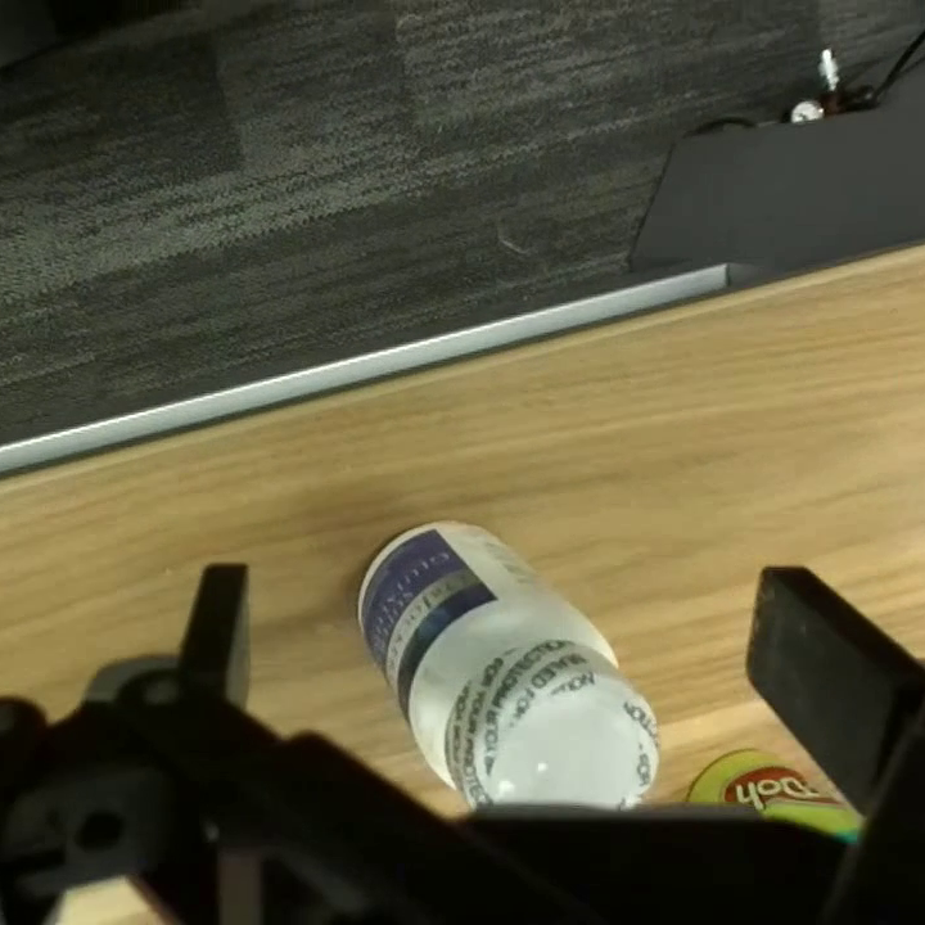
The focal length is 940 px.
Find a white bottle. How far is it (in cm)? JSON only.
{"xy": [531, 717], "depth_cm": 17.4}
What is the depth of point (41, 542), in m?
0.236
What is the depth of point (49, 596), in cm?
23.9
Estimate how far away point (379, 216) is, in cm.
129.5
